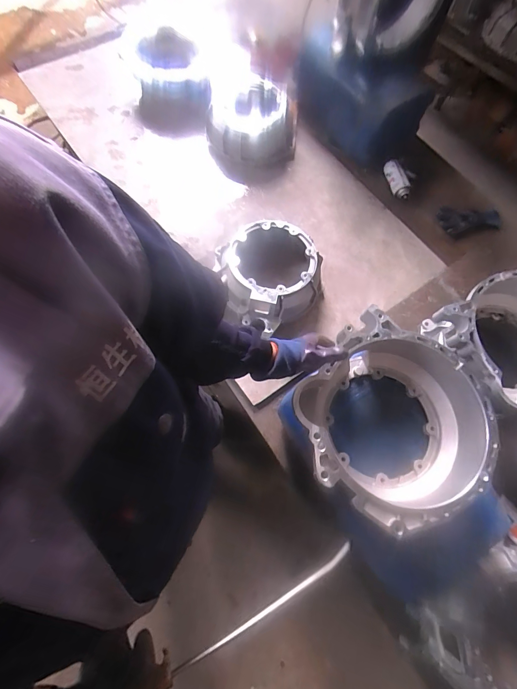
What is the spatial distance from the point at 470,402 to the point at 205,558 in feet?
3.431

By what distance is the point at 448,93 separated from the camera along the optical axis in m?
1.722

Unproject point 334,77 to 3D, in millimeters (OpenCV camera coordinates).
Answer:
(284, -994, 1254)

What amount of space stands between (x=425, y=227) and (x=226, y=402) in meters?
0.951

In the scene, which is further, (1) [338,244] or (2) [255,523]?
(2) [255,523]

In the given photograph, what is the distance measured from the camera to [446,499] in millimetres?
537

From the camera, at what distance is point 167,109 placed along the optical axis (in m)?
1.501

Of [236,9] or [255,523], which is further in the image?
[236,9]

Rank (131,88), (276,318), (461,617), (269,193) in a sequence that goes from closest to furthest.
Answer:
(461,617) < (276,318) < (269,193) < (131,88)

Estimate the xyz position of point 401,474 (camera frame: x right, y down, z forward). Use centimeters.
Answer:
(27.9, 25.3, 65.7)

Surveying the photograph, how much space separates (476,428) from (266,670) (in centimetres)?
115.7

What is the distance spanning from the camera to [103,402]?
0.200 metres

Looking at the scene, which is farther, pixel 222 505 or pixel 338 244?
pixel 222 505

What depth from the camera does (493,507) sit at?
641 mm

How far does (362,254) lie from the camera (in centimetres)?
111.7

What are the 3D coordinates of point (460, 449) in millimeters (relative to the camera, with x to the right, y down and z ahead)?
(367, 190, 612)

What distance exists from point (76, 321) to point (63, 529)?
0.378ft

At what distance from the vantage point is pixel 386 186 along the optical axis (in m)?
1.212

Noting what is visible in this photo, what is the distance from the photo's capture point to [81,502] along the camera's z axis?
195 mm

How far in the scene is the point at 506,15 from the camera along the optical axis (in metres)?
1.239

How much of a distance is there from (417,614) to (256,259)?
1020 mm

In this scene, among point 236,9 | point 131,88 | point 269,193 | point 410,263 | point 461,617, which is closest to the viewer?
point 461,617

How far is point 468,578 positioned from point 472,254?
91.3 centimetres
